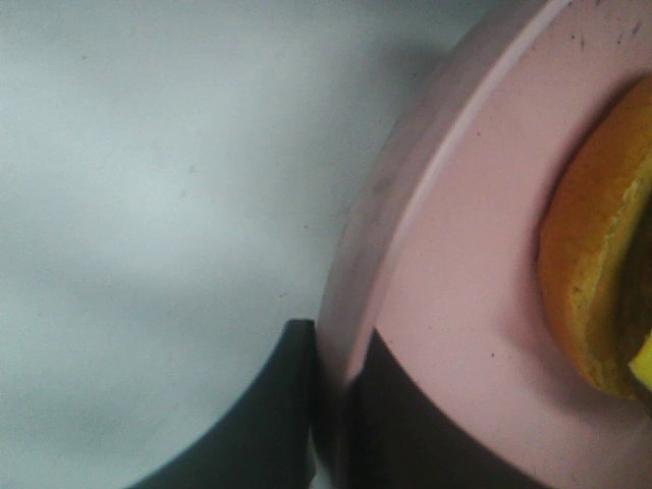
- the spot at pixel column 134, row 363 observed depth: 8.4 in
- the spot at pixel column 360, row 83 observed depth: 8.9 in
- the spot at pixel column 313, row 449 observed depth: 3.7 in
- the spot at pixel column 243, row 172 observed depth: 8.3 in
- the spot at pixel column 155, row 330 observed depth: 8.4 in
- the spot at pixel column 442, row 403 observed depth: 5.1 in
